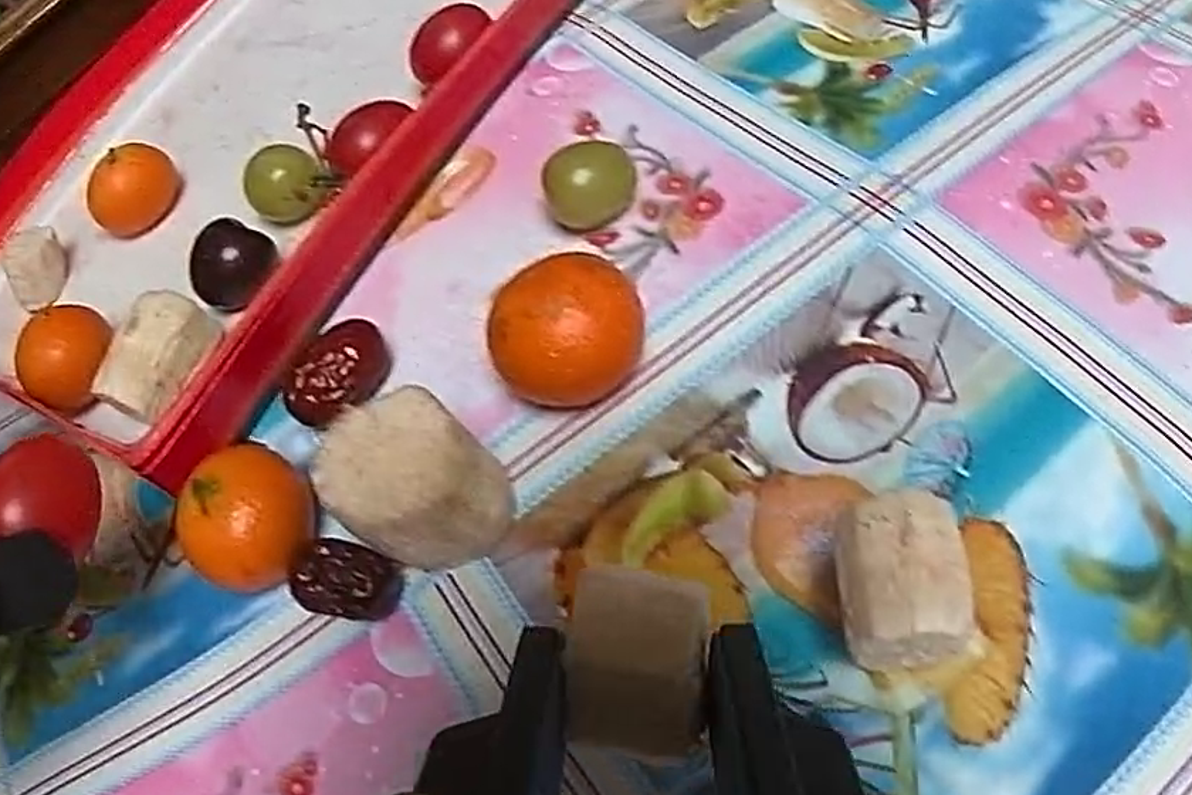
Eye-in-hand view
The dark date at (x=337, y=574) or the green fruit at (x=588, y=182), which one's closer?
The dark date.

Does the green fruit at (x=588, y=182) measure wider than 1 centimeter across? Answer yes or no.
Yes.

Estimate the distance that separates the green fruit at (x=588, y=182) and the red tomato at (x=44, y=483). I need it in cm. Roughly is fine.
15 centimeters.

